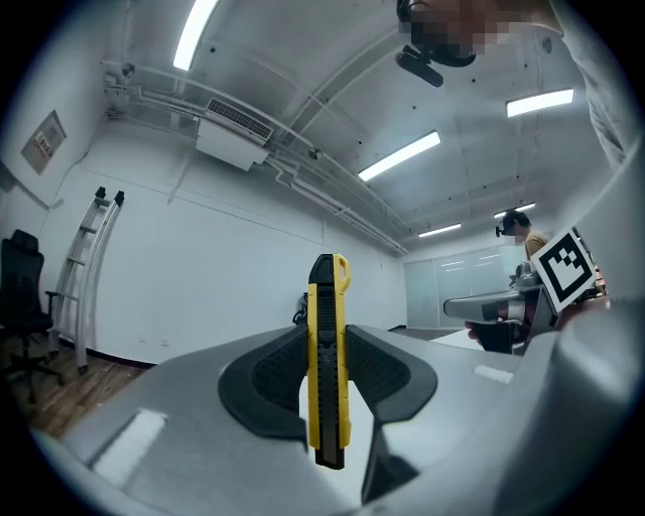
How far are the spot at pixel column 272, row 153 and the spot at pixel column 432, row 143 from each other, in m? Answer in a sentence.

The 3D distance between the spot at pixel column 272, row 153 and the spot at pixel column 432, row 143 comes to 3.01 metres.

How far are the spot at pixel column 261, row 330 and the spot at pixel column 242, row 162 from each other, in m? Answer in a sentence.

The 3D distance between the spot at pixel column 261, row 330 and the spot at pixel column 242, row 162 comes to 3.39 metres.

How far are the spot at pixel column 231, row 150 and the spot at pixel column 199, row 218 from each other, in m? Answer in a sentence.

The 3D distance between the spot at pixel column 231, row 150 and the spot at pixel column 199, row 218 comes to 1.42 metres.

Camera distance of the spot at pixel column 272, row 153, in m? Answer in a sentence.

The distance between the camera and the spot at pixel column 272, row 153 comes out to 2.70 metres.

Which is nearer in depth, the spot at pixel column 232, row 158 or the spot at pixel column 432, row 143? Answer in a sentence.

Between the spot at pixel column 432, row 143 and the spot at pixel column 232, row 158, the nearer to the camera turns out to be the spot at pixel column 432, row 143.

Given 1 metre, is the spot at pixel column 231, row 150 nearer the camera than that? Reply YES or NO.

NO.

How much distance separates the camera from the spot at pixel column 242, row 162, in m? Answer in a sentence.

The distance between the camera and the spot at pixel column 242, row 162 comes out to 2.60 metres.

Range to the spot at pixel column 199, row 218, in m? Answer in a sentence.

Looking through the camera, the spot at pixel column 199, row 218 is about 2.31 metres away.

